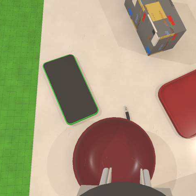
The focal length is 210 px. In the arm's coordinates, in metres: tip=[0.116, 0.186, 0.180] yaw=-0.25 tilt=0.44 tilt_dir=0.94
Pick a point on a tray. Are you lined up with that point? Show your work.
Tray: pixel (195, 102)
Spot straight below the gripper: (102, 165)
Gap right in the picture ≈ 0.208 m
Gap up in the picture ≈ 0.149 m
Picture right, in the arm's axes = (cos(yaw), sin(yaw)) = (cos(-0.25), sin(-0.25)) = (0.969, -0.247)
Picture up, in the arm's axes = (-sin(yaw), cos(yaw)) = (0.247, 0.969)
Move = gap right × picture right + gap up × picture up = 0.208 × (0.969, -0.247) + 0.149 × (0.247, 0.969) = (0.238, 0.093) m
Target = tip + move = (0.116, 0.186) + (0.238, 0.093) = (0.354, 0.279) m
Length of the move = √(0.238² + 0.093²) = 0.256 m
Lined up (within 0.02 m)? 0.256 ≥ 0.02, so no
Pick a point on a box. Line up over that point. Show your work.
Box: pixel (156, 23)
Spot straight below the gripper: (102, 165)
Gap right in the picture ≈ 0.089 m
Gap up in the picture ≈ 0.292 m
Picture right, in the arm's axes = (cos(yaw), sin(yaw)) = (cos(-0.25), sin(-0.25)) = (0.969, -0.247)
Picture up, in the arm's axes = (-sin(yaw), cos(yaw)) = (0.247, 0.969)
Move = gap right × picture right + gap up × picture up = 0.089 × (0.969, -0.247) + 0.292 × (0.247, 0.969) = (0.158, 0.261) m
Target = tip + move = (0.116, 0.186) + (0.158, 0.261) = (0.274, 0.447) m
Length of the move = √(0.158² + 0.261²) = 0.305 m
Lined up before moving (within 0.02 m)? 0.305 ≥ 0.02, so no
